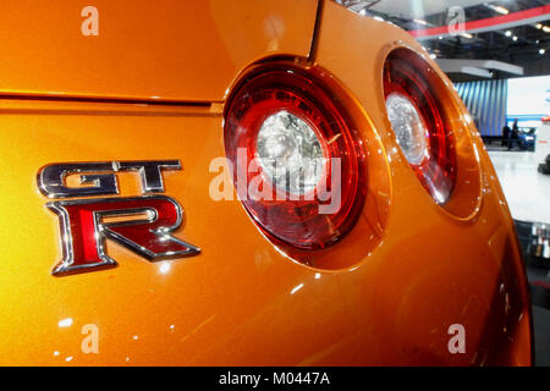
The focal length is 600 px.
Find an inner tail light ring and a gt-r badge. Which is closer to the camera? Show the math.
Inner tail light ring: pixel (319, 143), depth ≈ 58.4 cm
Gt-r badge: pixel (113, 214), depth ≈ 43.1 cm
Compare the depths: 43.1 < 58.4
Closer to the camera: gt-r badge
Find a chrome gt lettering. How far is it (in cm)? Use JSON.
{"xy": [102, 180], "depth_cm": 43.1}
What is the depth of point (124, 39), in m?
0.45
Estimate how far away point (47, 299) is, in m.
0.40
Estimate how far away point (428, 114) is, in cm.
72.6
